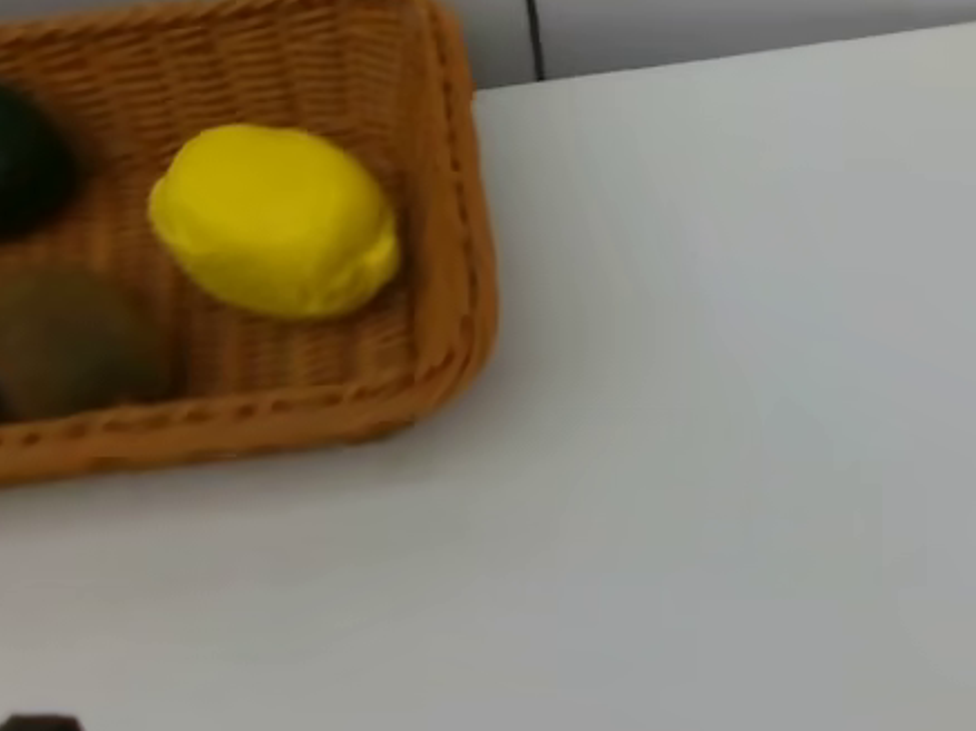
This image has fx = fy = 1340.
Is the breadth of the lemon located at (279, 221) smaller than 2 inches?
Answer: No.
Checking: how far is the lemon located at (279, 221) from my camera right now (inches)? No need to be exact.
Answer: 17 inches.
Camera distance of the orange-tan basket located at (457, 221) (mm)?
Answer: 444 millimetres.
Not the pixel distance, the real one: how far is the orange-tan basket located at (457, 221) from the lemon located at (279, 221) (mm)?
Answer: 58 millimetres.
